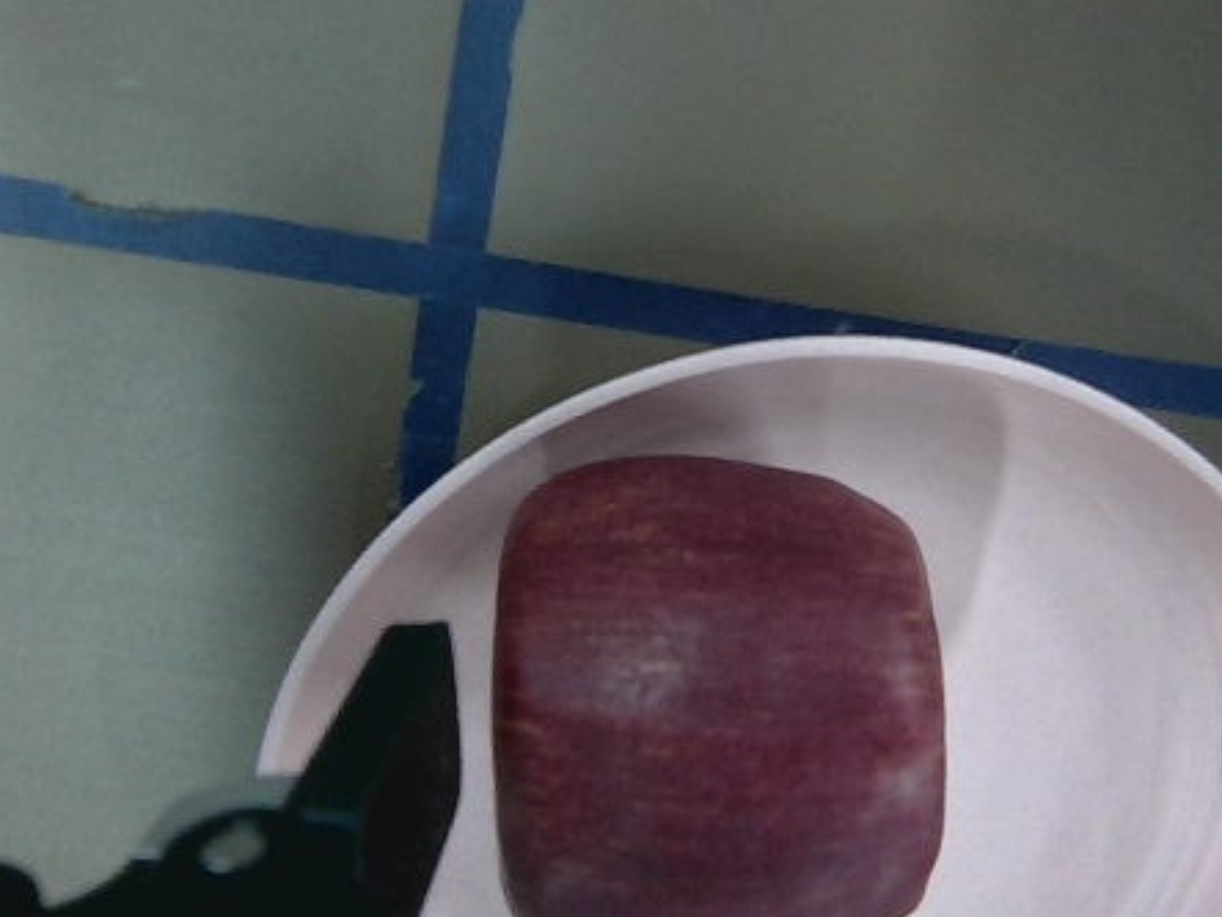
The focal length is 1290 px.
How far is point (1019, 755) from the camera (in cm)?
25.2
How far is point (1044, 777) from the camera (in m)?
0.25
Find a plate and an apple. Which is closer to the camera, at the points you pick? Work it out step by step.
Plate: pixel (1105, 879), depth ≈ 25.9 cm
Apple: pixel (719, 673), depth ≈ 16.4 cm
Depths: 16.4 < 25.9
Closer to the camera: apple
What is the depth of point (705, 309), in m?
0.22
